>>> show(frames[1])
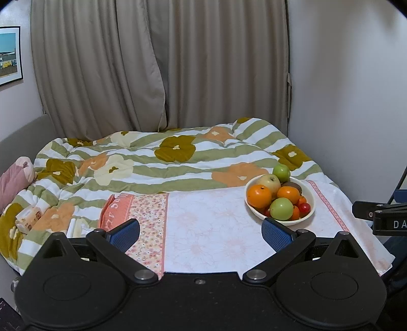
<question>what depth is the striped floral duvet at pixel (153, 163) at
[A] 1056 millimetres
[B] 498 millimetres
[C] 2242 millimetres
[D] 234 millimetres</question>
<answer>A</answer>
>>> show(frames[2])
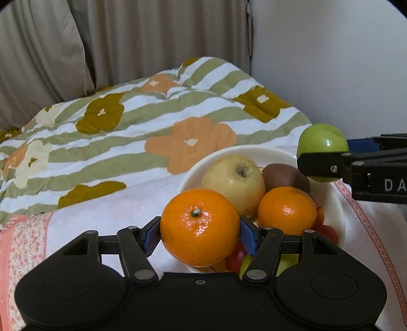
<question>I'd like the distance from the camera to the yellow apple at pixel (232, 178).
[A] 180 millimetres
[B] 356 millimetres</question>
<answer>A</answer>
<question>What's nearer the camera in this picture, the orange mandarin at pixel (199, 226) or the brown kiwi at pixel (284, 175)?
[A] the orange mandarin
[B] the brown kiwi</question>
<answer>A</answer>
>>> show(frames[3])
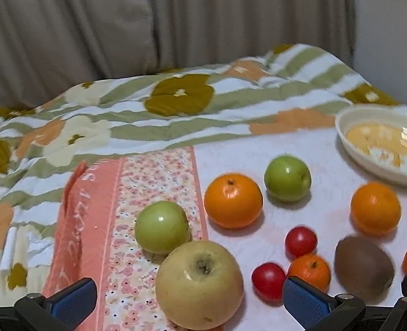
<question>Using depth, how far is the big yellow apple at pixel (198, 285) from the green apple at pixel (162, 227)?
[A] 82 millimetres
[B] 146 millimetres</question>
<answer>A</answer>
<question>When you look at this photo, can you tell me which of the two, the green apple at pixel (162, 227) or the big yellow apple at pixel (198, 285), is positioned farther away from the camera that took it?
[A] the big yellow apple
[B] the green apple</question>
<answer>B</answer>
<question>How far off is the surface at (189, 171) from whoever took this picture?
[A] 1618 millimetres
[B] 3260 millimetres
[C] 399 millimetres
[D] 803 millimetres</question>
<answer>C</answer>
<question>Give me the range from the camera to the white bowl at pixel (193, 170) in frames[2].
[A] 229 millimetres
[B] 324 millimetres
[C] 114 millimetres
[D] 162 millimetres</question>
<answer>A</answer>
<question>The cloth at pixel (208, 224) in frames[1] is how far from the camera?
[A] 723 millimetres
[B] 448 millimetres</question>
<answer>B</answer>
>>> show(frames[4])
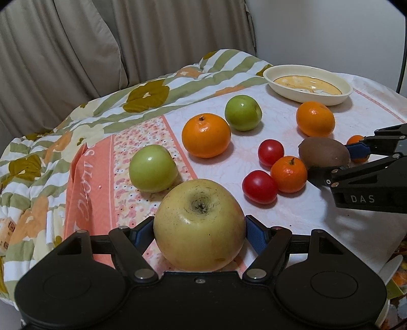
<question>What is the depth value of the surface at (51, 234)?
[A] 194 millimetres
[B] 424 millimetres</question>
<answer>B</answer>
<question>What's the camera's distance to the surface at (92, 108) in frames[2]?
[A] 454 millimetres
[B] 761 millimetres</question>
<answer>B</answer>
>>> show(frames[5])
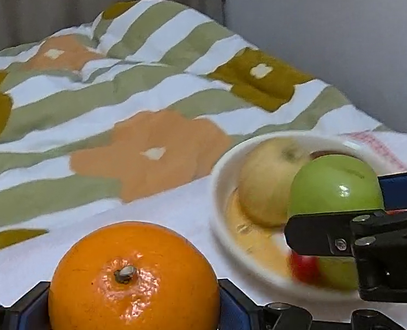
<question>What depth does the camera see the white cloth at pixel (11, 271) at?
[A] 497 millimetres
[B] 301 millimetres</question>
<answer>B</answer>
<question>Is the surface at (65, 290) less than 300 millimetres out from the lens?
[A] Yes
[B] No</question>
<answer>A</answer>
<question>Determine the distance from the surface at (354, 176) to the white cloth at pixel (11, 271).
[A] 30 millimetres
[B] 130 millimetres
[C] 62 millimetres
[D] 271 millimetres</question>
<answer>D</answer>
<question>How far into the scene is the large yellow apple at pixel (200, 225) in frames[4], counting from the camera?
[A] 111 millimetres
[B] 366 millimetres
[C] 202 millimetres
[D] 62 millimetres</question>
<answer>A</answer>
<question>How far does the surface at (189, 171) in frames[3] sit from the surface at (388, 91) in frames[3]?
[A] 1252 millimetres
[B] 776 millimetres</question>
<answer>A</answer>
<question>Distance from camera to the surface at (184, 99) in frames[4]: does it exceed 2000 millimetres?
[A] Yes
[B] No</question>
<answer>B</answer>
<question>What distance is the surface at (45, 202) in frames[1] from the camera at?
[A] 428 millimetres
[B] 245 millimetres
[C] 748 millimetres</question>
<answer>C</answer>
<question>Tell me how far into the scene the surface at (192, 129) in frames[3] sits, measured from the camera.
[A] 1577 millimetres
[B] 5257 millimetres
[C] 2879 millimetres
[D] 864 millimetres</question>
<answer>D</answer>
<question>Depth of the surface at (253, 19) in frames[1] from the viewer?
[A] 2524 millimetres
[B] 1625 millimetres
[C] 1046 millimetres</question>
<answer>C</answer>
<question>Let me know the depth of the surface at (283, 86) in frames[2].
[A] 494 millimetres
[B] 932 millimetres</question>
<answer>B</answer>
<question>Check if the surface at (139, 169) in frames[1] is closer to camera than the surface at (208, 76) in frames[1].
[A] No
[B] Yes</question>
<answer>B</answer>
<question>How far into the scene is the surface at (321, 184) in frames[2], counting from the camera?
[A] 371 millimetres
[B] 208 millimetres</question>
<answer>B</answer>
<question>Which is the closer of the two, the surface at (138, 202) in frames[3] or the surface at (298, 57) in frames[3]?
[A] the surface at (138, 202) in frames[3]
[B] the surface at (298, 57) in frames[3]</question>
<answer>A</answer>
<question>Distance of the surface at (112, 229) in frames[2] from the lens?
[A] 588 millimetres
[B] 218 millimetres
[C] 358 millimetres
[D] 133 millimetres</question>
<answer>B</answer>
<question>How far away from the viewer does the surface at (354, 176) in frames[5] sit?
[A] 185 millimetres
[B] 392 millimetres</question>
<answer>A</answer>
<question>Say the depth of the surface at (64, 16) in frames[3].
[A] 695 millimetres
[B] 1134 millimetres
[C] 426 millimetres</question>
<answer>B</answer>
